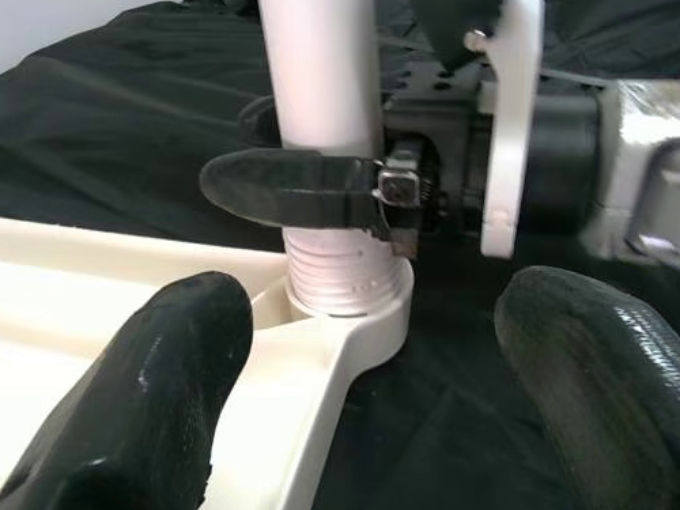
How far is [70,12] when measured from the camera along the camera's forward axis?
49.6 centimetres

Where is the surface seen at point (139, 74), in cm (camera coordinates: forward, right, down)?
(49.7, -18.0, -16.3)

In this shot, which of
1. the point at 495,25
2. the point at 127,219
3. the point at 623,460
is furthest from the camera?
the point at 127,219

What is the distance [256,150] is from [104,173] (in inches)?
8.58

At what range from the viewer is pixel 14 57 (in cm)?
46.3

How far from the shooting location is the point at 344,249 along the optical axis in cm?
20.0

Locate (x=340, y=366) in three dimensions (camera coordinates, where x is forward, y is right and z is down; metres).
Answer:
(0.205, 0.000, 0.041)

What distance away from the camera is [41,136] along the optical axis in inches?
16.37

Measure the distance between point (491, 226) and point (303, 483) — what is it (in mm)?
99

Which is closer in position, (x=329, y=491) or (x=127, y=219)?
(x=329, y=491)

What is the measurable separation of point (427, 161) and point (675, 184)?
68mm

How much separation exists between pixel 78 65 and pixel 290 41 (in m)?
0.426

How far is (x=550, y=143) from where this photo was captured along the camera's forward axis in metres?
0.163

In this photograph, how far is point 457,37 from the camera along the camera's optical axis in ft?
0.496

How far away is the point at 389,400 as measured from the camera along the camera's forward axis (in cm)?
21.6

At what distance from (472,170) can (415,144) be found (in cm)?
1.9

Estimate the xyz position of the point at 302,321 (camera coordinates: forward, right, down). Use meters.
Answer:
(0.219, -0.015, 0.026)

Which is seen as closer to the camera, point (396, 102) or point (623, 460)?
point (623, 460)

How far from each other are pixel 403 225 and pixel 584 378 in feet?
0.338

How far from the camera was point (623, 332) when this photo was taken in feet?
0.230

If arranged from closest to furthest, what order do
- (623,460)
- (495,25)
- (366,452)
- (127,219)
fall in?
(623,460), (495,25), (366,452), (127,219)

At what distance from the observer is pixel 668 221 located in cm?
15.0

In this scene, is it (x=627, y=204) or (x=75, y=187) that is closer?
(x=627, y=204)
